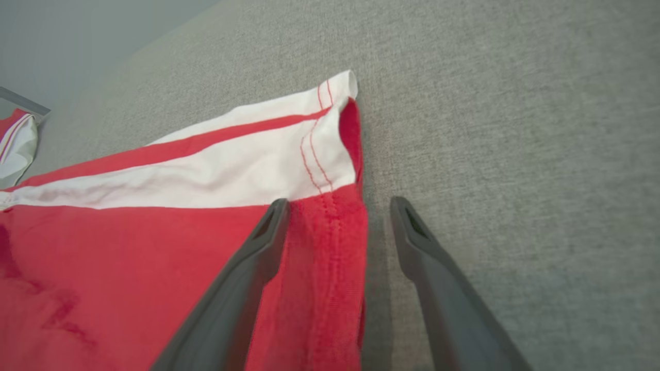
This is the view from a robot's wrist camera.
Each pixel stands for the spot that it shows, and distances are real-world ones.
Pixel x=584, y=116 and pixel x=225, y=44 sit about 22cm from each other.
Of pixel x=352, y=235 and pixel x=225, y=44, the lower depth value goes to pixel x=352, y=235.
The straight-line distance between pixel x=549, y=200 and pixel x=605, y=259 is 2cm.
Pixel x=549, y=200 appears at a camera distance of 8cm.
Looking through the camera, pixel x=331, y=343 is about 9cm away.
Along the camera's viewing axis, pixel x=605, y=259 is 7cm out.
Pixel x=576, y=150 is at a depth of 8cm.
